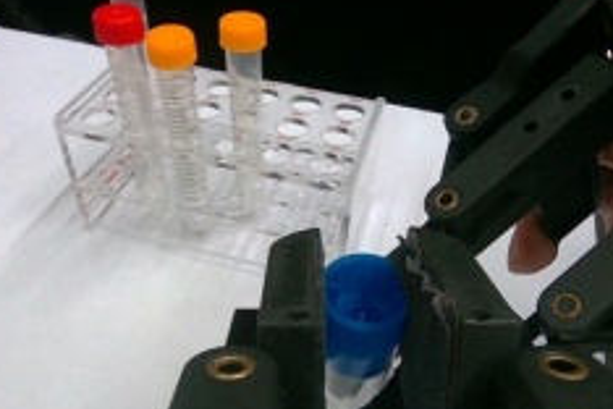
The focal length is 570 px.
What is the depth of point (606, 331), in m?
0.102
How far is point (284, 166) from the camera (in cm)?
29.3
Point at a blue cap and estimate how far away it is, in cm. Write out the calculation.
Location: (365, 294)
Endpoints: (366, 255), (366, 376)
Apparent span = 376 - 255 = 121 px
True span ≈ 2.2 cm
Depth = focal length · true span / apparent span = 570 · 2.2 / 121 = 10.4 cm
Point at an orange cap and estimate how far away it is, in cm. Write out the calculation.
Location: (171, 43)
Endpoints: (148, 47), (195, 47)
Apparent span = 195 - 148 = 47 px
True span ≈ 2.0 cm
Depth = focal length · true span / apparent span = 570 · 2.0 / 47 = 24.3 cm
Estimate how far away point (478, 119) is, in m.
0.133
